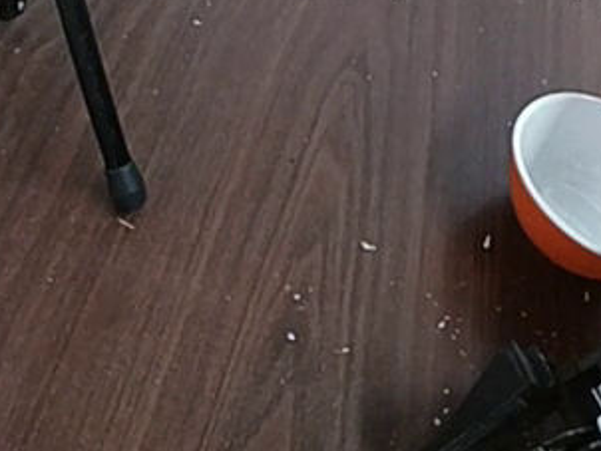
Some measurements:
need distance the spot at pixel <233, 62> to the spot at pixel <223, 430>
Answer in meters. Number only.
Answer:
0.231
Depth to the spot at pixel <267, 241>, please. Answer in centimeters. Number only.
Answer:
33.7
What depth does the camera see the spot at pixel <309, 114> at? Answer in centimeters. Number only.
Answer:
39.3
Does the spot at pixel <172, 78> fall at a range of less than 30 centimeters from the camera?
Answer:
No
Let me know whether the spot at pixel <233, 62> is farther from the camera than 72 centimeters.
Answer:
No
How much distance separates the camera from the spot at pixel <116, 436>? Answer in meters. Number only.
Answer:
0.269
